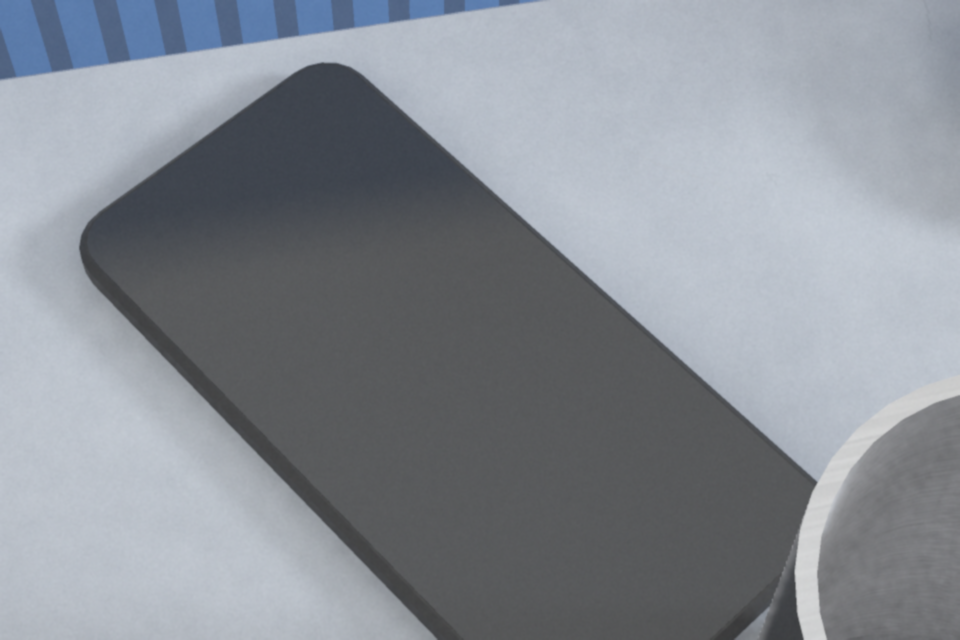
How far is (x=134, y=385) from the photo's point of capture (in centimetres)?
39.9

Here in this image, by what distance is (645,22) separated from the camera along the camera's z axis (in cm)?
44.7

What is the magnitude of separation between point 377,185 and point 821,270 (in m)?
0.097

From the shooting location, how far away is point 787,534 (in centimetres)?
37.5

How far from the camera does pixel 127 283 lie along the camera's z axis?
15.80 inches

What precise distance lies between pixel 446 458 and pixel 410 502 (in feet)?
0.039

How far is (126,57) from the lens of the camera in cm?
89.2

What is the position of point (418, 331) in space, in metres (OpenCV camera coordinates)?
(-0.013, 0.002, 0.396)

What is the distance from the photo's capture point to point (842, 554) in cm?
32.1

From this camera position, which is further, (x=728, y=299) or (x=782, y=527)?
(x=728, y=299)

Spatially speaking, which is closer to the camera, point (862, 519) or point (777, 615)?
point (777, 615)

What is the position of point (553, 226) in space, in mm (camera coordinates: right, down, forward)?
(16, -20, 419)

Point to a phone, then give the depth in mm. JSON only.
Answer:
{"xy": [445, 379], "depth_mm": 391}

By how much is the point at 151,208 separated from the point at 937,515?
180mm

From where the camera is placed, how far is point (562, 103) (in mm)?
435

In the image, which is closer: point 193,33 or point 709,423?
point 709,423

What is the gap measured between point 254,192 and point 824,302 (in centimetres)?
12.3

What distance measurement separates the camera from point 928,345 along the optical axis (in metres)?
0.405
